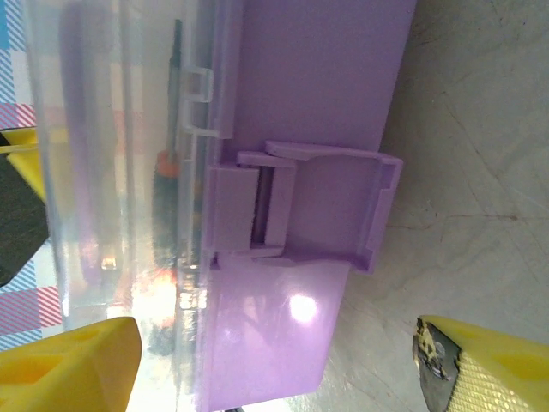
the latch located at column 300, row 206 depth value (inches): 5
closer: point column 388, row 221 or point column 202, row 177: point column 202, row 177
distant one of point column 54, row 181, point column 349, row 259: point column 349, row 259
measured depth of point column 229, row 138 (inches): 4
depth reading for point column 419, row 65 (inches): 6
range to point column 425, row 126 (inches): 6
